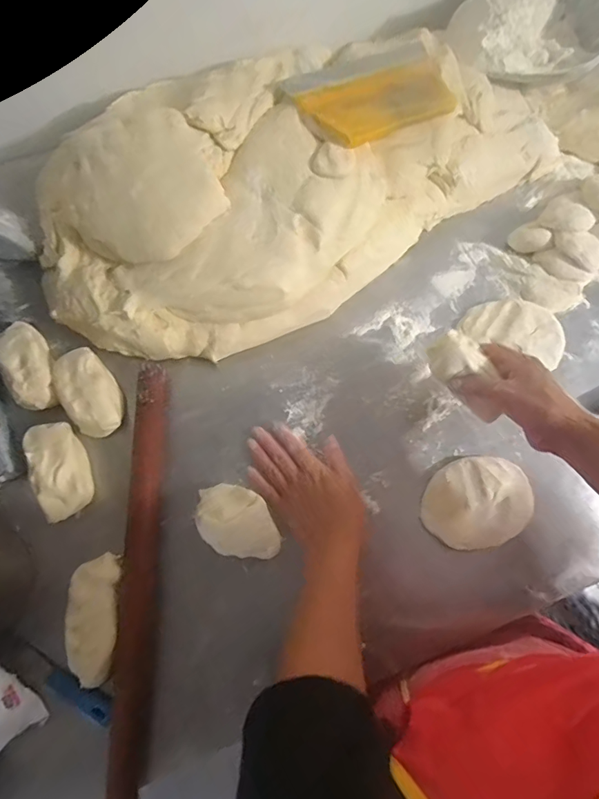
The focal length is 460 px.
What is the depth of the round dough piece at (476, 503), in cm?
51.4
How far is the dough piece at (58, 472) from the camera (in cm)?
51.6
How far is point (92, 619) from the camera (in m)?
0.454
